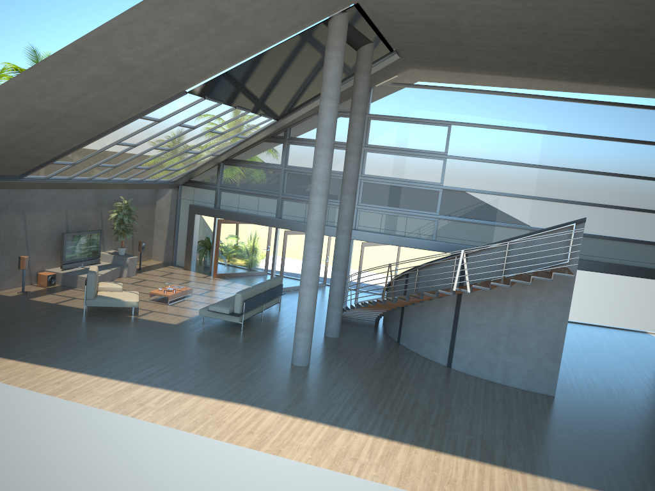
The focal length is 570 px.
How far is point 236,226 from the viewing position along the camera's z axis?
19.2 metres

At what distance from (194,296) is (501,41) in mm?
10322

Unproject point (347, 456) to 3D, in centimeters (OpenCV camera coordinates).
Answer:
(29, 301, 809)

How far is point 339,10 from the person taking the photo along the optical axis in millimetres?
10542

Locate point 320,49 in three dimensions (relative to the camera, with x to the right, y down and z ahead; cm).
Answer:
(-14, -416, 1205)

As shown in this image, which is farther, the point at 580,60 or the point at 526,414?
the point at 580,60

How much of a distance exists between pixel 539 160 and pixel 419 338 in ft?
22.0

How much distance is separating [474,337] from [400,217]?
5.79 meters

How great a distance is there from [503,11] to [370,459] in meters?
7.91

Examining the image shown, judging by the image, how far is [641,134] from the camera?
51.8 ft

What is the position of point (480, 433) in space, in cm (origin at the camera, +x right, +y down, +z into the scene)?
(252, 310, 932)

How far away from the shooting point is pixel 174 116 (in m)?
12.8

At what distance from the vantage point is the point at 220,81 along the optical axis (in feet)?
38.4

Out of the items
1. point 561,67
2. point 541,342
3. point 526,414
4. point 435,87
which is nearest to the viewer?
point 526,414

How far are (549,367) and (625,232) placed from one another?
683 cm

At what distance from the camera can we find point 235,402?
945cm

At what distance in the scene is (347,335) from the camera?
14.1 metres

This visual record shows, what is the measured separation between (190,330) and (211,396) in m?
3.69

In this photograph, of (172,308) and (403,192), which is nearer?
(172,308)

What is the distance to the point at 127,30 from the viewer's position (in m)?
8.42

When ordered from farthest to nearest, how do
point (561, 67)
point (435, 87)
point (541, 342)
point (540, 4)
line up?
1. point (435, 87)
2. point (561, 67)
3. point (541, 342)
4. point (540, 4)

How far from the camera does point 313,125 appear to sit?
17.5 metres
